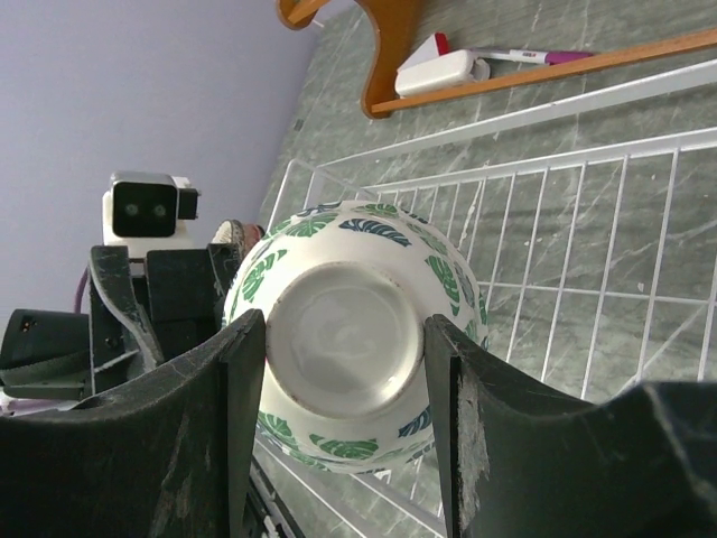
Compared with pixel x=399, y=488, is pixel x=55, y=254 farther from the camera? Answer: Yes.
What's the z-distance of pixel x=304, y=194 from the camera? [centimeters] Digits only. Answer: 69.1
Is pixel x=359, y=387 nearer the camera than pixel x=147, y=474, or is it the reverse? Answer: pixel x=147, y=474
